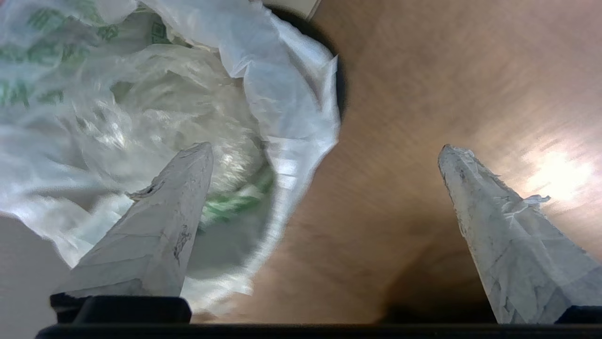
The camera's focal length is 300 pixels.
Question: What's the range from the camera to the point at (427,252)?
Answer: About 49.5 cm from the camera.

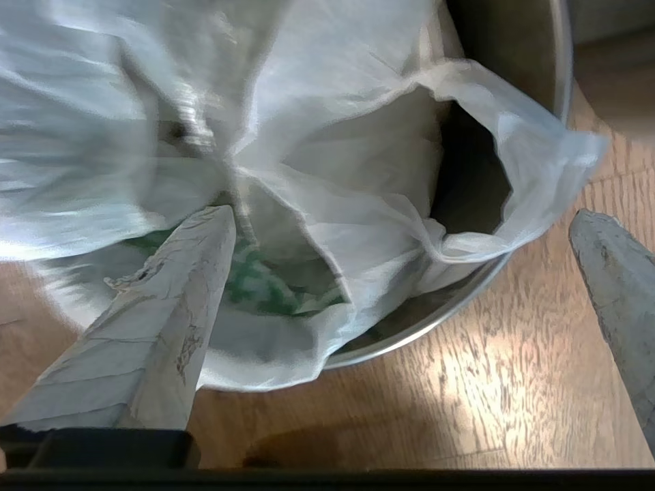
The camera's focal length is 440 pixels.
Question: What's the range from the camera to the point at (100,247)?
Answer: About 17.9 cm from the camera.

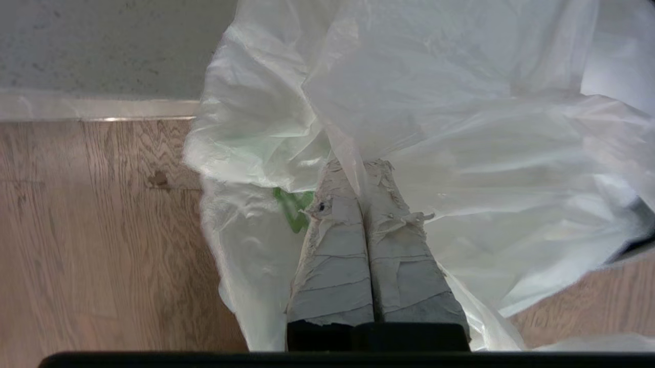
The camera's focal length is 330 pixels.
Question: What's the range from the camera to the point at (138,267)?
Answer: About 69.0 cm from the camera.

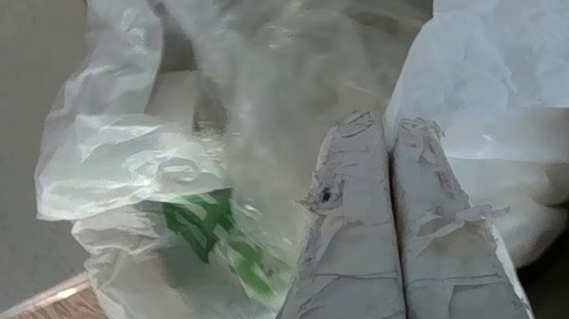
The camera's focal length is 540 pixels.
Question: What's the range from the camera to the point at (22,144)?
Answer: About 43.2 cm from the camera.

